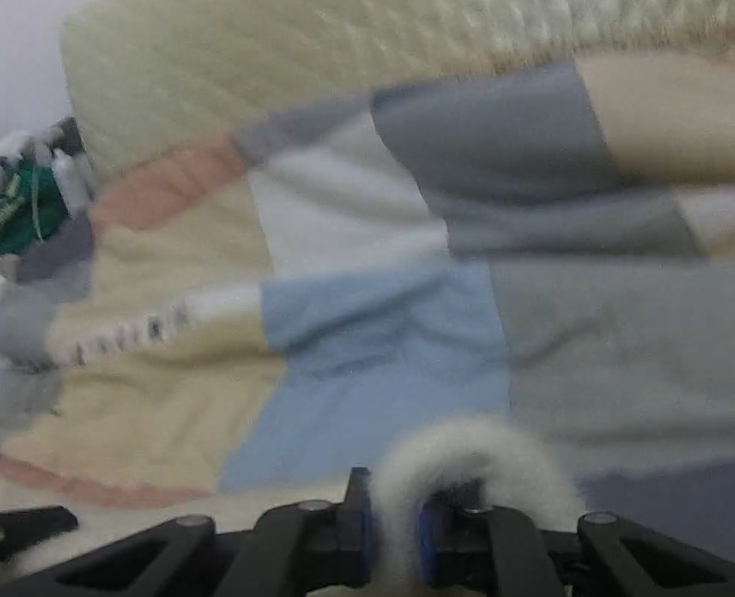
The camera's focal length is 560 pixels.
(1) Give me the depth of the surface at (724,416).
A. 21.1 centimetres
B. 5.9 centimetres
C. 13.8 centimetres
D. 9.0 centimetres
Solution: A. 21.1 centimetres
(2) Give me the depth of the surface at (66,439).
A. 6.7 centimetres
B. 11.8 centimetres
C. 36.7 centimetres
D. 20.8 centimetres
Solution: C. 36.7 centimetres
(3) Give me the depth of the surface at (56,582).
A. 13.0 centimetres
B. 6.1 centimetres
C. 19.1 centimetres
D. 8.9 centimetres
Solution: B. 6.1 centimetres
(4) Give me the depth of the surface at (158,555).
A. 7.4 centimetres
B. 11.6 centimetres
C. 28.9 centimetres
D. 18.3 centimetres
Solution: A. 7.4 centimetres
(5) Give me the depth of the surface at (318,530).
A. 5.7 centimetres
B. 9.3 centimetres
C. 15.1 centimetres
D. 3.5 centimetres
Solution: B. 9.3 centimetres
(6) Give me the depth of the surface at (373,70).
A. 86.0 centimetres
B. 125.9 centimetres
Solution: A. 86.0 centimetres
